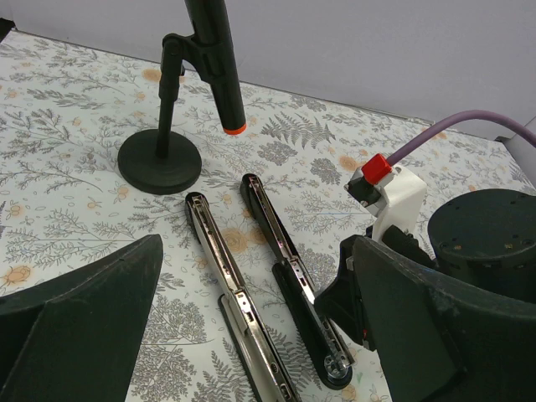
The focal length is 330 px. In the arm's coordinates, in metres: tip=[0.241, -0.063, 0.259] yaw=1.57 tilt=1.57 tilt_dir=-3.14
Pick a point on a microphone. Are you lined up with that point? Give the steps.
Microphone: pixel (207, 14)
Spot straight below the gripper: (184, 368)
Gap right in the picture ~ -0.051 m, after correcting for the viewing angle (in raw pixels, the point is right of the landing spot)
Gap up in the picture ~ 0.250 m
Picture right, in the arm's axes = (cos(yaw), sin(yaw)) = (cos(1.57), sin(1.57)) = (0.001, 1.000)
Picture up, in the arm's axes = (-sin(yaw), cos(yaw)) = (-1.000, 0.001)
Move = gap right * picture right + gap up * picture up = -0.051 * (0.001, 1.000) + 0.250 * (-1.000, 0.001) = (-0.250, -0.051) m
Target = tip + move = (0.241, -0.063) + (-0.250, -0.051) = (-0.009, -0.114) m
Distance to move = sqrt((-0.250)**2 + (-0.051)**2) = 0.255 m
Lined up (within 0.02 m)? 0.255 >= 0.02, so no
